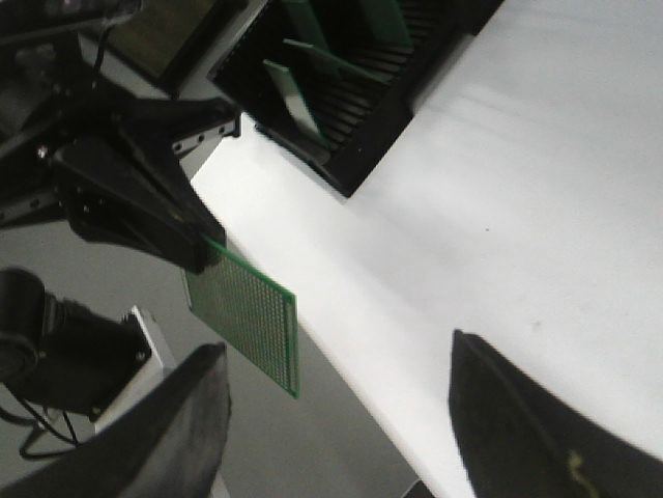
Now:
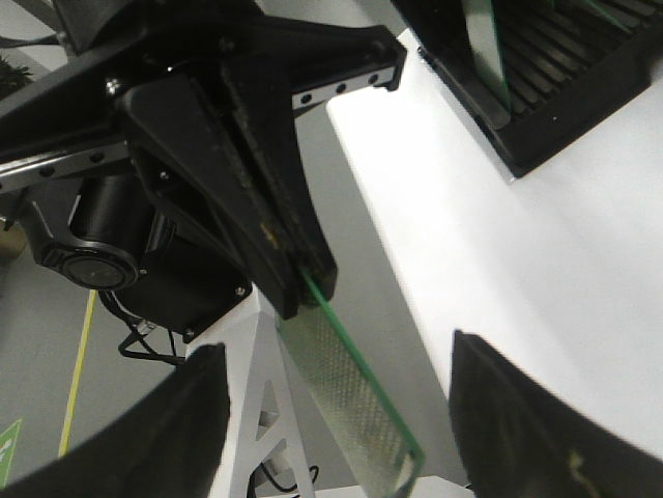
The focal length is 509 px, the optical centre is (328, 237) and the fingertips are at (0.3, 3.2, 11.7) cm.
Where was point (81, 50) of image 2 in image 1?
[12, 135]
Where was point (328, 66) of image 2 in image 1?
[189, 125]
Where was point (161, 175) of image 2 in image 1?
[84, 209]
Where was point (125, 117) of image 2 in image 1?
[58, 167]
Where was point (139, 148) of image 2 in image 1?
[66, 191]
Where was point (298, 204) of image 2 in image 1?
[190, 198]
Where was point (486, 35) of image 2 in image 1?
[297, 102]
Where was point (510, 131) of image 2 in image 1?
[332, 164]
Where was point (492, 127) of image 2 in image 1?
[320, 164]
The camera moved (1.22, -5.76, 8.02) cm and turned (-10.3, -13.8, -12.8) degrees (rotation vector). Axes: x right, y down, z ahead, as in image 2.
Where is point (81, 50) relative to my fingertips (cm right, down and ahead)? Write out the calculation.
In image 1: (12, 135)
Lens distortion: small
With the camera's turn undone = (12, 135) rotated by (10.3, 13.8, 12.8) degrees = (186, -1)
Parallax in x = 186 - 81 = 105 px
Pixels from centre = 186 - 328 = -142 px
Depth = (focal length * move right - pixels from centre * move ahead) / parallax = (509 * 1.22 - (-142) * 8.02) / 105 = (620.98 - (-1138.84)) / 105 = 1759.82 / 105 = 16.8 cm
Right of the camera = (x - centre x) * depth / focal length = (81 - 328) * 16.8 / 509 = -8.2 cm
Down from the camera = (y - centre y) * depth / focal length = (50 - 237) * 16.8 / 509 = -6.2 cm
From the fingertips = (right, down, depth) - fingertips = (-8.2, -6.2, 16.8) - (0.3, 3.2, 11.7) = (-8.5, -9.4, 5.1) cm
Between the fingers? no
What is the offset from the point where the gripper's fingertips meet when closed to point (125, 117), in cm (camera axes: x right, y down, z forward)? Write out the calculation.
In image 1: (58, 167)
Lens distortion: small
With the camera's turn undone = (58, 167) rotated by (10.3, 13.8, 12.8) degrees = (221, 38)
Parallax in x = 221 - 125 = 96 px
Pixels from centre = 221 - 328 = -107 px
Depth = (focal length * move right - pixels from centre * move ahead) / parallax = (509 * 1.22 - (-107) * 8.02) / 96 = (620.98 - (-858.14)) / 96 = 1479.12 / 96 = 15.4 cm
Right of the camera = (x - centre x) * depth / focal length = (125 - 328) * 15.4 / 509 = -6.1 cm
Down from the camera = (y - centre y) * depth / focal length = (117 - 237) * 15.4 / 509 = -3.6 cm
From the fingertips = (right, down, depth) - fingertips = (-6.1, -3.6, 15.4) - (0.3, 3.2, 11.7) = (-6.4, -6.8, 3.7) cm
Between the fingers? no
